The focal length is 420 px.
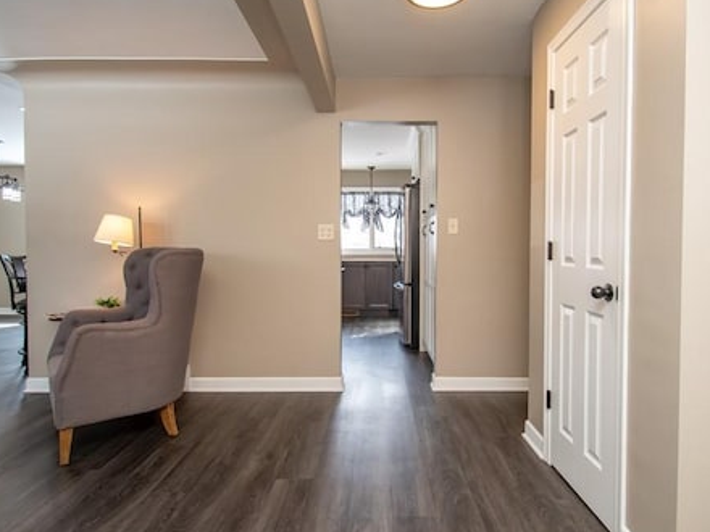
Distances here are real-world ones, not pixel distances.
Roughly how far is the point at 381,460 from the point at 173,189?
2.39 m

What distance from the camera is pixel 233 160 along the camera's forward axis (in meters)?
3.15

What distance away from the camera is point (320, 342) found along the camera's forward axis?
3.18m

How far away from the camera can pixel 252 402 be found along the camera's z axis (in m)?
2.99

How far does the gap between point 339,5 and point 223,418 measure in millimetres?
2481

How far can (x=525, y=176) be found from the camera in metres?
3.01

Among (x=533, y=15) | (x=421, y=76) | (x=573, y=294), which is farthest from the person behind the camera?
(x=421, y=76)

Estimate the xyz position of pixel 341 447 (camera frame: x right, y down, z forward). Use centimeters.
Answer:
(-6, 95, 228)

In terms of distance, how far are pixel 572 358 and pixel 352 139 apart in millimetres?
3666

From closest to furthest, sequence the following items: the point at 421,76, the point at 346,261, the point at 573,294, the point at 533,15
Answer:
the point at 573,294 → the point at 533,15 → the point at 421,76 → the point at 346,261

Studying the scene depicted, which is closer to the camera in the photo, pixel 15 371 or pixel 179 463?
pixel 179 463

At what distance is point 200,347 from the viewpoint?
3214 millimetres

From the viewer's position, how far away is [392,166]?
649 cm

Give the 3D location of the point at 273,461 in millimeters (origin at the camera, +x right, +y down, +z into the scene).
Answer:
(-393, 961, 2152)

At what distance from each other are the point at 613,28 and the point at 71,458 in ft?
10.1

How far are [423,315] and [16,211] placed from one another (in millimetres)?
6465

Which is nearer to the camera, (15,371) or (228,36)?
(228,36)

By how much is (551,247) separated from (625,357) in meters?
0.71

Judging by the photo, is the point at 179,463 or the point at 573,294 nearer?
the point at 573,294

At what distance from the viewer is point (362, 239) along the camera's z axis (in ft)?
22.9

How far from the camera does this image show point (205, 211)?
10.4ft

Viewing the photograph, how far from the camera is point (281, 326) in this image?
3.19 m

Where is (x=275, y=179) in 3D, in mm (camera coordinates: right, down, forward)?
(-585, -654, 3138)
